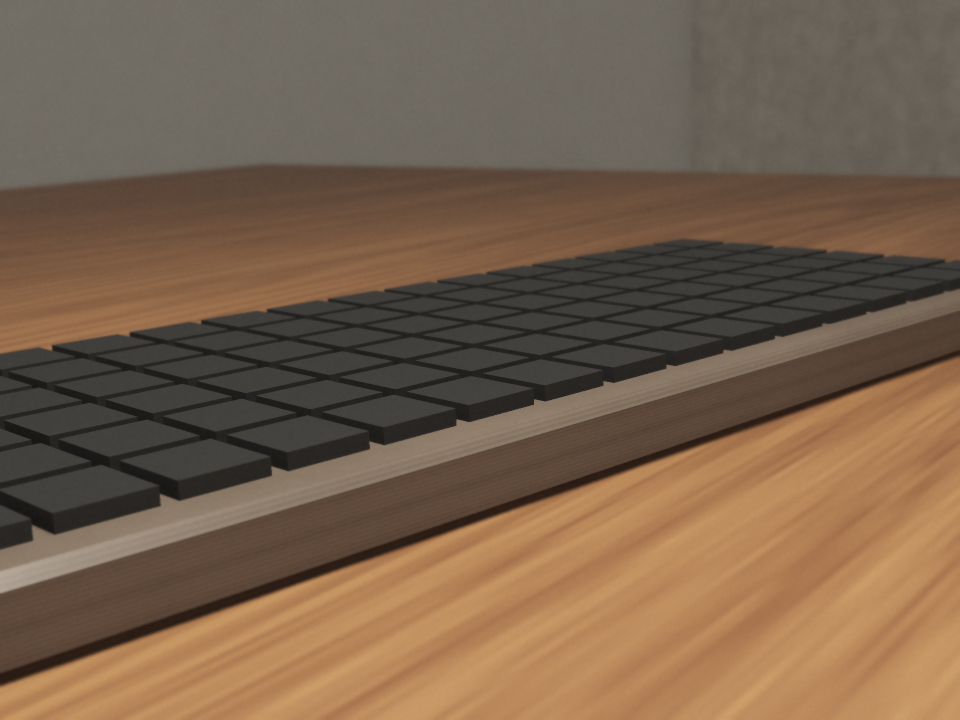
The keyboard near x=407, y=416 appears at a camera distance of twenty-two centimetres.
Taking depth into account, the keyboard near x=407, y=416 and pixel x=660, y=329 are nine centimetres apart.
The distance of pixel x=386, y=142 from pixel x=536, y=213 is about three hundred twenty-nine centimetres.
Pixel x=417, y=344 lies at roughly twenty-eight centimetres from the camera.
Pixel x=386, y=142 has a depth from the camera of three hundred ninety-five centimetres.
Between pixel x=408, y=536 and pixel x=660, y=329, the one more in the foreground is pixel x=408, y=536.
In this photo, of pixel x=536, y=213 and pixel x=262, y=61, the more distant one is pixel x=262, y=61.
